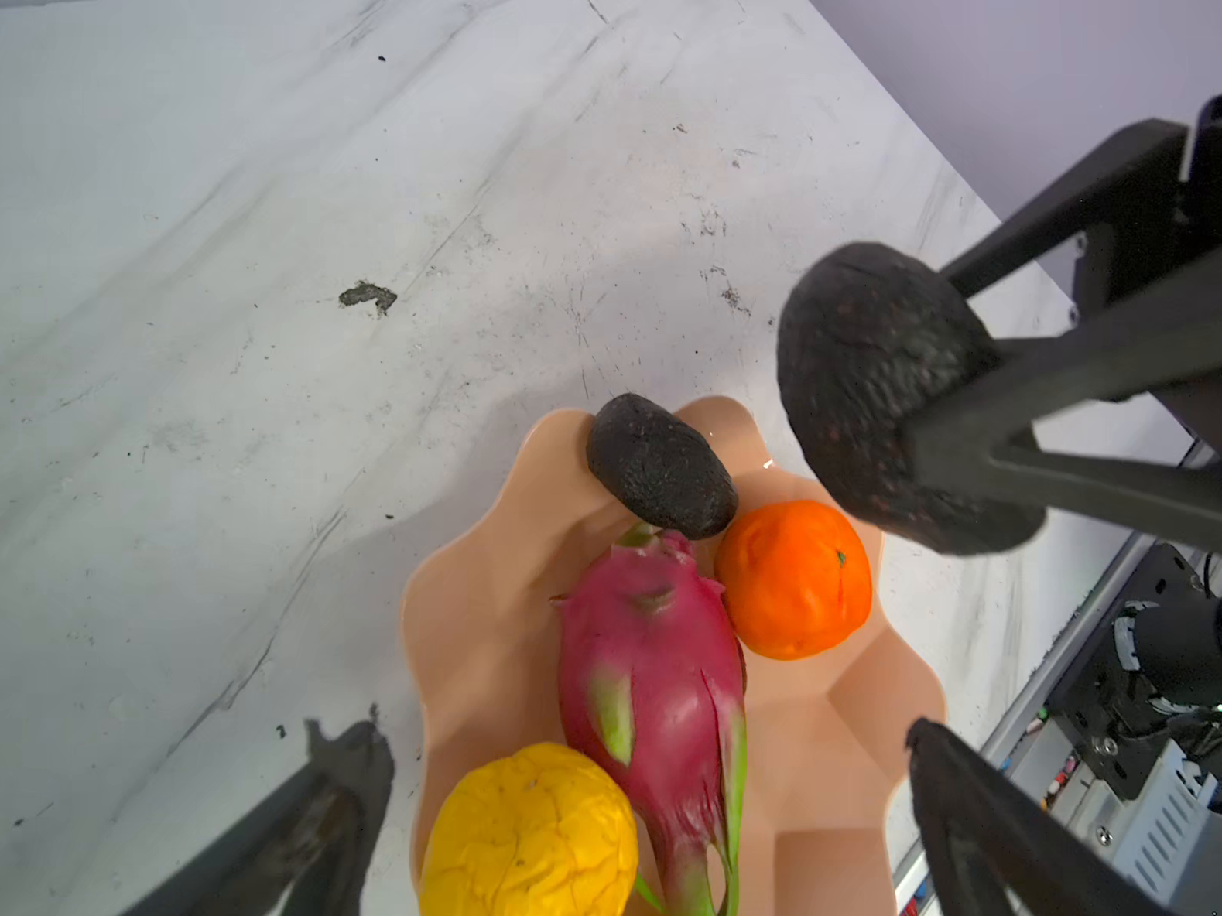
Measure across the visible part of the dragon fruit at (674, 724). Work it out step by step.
Actual span ≈ 7.4 cm
Edges: (563, 726), (745, 724)
Span in the image = √((745 - 563)² + (726 - 724)²) = 182 px
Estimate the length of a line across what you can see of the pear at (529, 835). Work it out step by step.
Actual span ≈ 6.7 cm
Edges: (429, 835), (637, 835)
Span in the image = 637 - 429 = 208 px
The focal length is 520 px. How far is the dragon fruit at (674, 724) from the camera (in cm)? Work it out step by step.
Depth = focal length × actual span / span in the image = 520 × 7.4 / 182 = 21.1 cm
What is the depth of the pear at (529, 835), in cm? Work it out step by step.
Depth = focal length × actual span / span in the image = 520 × 6.7 / 208 = 16.8 cm
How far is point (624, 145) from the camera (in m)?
0.435
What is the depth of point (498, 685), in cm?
24.4
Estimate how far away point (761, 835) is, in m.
0.253
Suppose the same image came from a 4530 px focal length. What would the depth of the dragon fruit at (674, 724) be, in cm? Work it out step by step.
Depth = focal length × actual span / span in the image = 4530 × 7.4 / 182 = 184.2 cm
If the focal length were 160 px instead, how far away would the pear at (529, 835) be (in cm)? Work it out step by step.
Depth = focal length × actual span / span in the image = 160 × 6.7 / 208 = 5.2 cm
